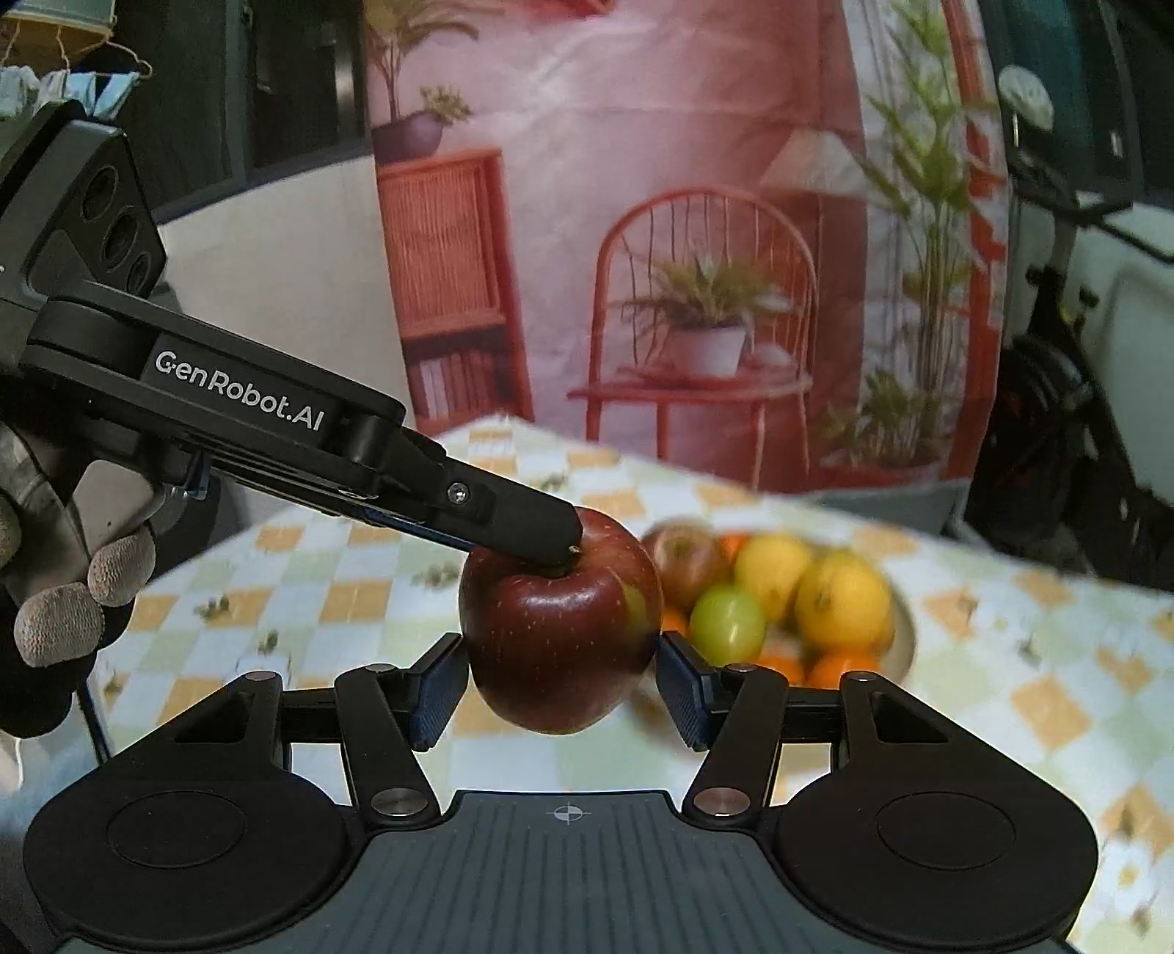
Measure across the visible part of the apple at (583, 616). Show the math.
Real size ~ 5.0 cm
Opposite edges: (470, 662), (660, 586)
Apparent size = sqrt((660 - 470)**2 + (662 - 586)**2) = 205 px
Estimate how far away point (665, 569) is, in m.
0.33
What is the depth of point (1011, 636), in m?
0.29
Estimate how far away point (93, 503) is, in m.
0.09
